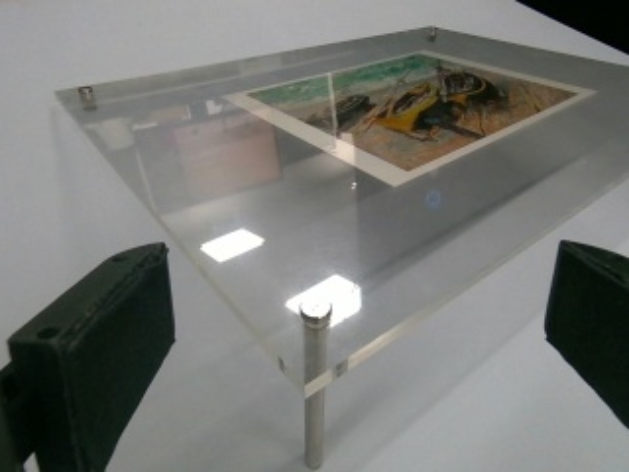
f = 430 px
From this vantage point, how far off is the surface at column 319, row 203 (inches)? 6.0 inches
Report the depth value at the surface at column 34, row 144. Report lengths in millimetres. 225 millimetres
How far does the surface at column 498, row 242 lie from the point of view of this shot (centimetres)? 13.6 centimetres
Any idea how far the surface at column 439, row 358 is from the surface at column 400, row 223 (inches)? 2.8 inches
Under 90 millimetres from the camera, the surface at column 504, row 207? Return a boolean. False
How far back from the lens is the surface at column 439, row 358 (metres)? 0.176 metres
